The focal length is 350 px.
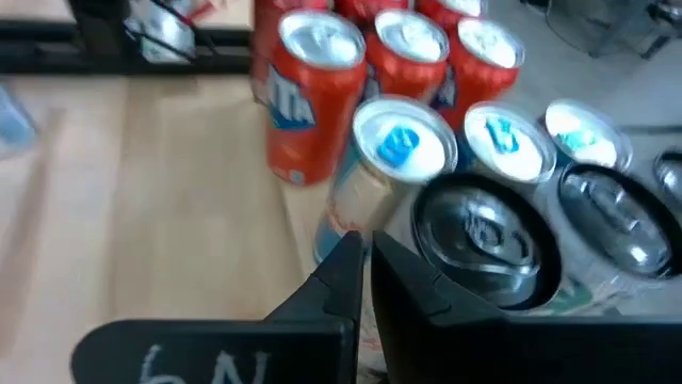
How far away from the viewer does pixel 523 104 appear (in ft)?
6.622

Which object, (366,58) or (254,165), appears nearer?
(366,58)

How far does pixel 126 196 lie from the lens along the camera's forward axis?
1.014 feet

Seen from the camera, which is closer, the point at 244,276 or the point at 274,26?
the point at 274,26

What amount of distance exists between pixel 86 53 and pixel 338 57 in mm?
313

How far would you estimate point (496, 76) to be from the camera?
0.828 feet

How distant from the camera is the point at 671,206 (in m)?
0.144

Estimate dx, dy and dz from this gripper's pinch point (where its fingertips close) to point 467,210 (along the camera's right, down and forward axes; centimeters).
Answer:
(3.5, -1.0, 1.4)

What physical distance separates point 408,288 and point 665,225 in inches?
5.38

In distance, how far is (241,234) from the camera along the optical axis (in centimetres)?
31.2

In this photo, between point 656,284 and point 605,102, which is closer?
point 656,284

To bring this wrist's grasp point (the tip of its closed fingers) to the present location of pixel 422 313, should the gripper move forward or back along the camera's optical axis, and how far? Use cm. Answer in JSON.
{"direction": "back", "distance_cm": 4.9}

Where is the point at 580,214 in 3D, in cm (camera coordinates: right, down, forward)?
(9.4, 1.0, 13.3)

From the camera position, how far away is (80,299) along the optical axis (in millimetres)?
256

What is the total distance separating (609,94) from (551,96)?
1.708ft

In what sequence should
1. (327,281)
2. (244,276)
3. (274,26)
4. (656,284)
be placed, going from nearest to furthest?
(327,281) < (656,284) < (274,26) < (244,276)

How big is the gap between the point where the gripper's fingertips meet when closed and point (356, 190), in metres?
0.055

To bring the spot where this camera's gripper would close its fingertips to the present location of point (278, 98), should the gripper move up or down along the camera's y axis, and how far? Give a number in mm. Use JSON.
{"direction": "up", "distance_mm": 77}

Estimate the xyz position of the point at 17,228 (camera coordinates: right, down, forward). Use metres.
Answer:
(-0.256, 0.033, 0.275)

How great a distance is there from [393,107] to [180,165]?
24.6 centimetres

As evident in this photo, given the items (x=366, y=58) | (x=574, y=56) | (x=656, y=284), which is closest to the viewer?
(x=656, y=284)

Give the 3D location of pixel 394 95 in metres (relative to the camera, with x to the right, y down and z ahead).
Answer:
(0.041, -0.066, 0.246)

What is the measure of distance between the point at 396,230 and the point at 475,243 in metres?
0.027

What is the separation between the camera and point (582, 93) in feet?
7.315

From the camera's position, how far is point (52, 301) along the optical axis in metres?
0.251

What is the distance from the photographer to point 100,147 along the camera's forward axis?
332mm

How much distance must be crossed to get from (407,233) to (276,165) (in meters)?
0.184
